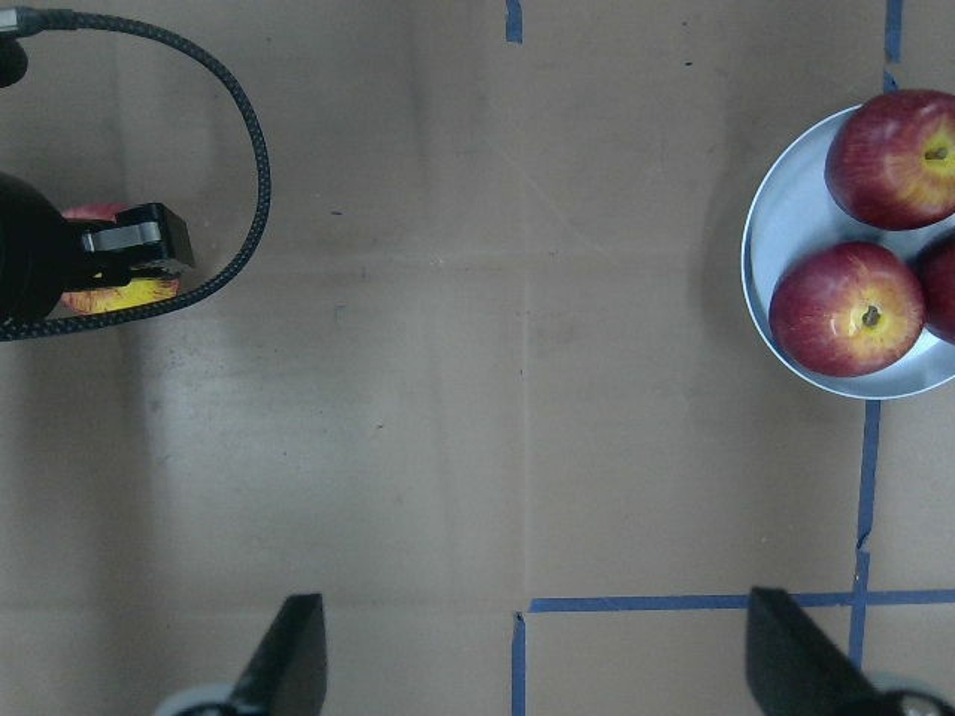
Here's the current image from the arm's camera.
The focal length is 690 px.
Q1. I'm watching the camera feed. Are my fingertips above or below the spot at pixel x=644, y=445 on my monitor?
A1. below

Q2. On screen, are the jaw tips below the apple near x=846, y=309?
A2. yes

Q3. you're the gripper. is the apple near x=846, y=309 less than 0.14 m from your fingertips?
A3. no

